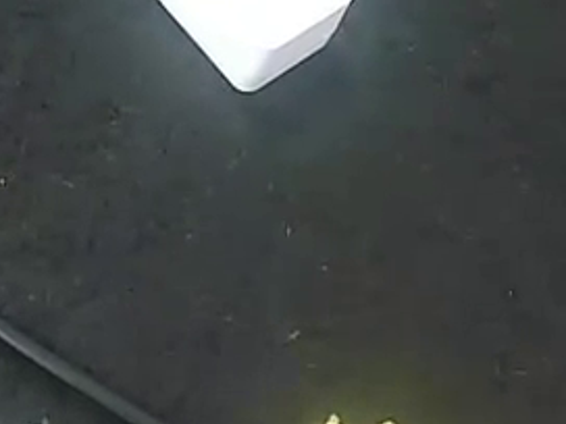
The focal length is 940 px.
The spot at pixel [61, 368] vs the spot at pixel [498, 154]: is the first one nearer the camera? (Y/N) Y
The spot at pixel [469, 418] vs the spot at pixel [44, 389]: is the first one nearer the camera? (Y/N) N
The spot at pixel [373, 125] vs the spot at pixel [204, 275]: is the first one nearer the camera? (Y/N) N
For the log: distance between the spot at pixel [204, 275] and the spot at pixel [564, 23] in mm? Number only. 120
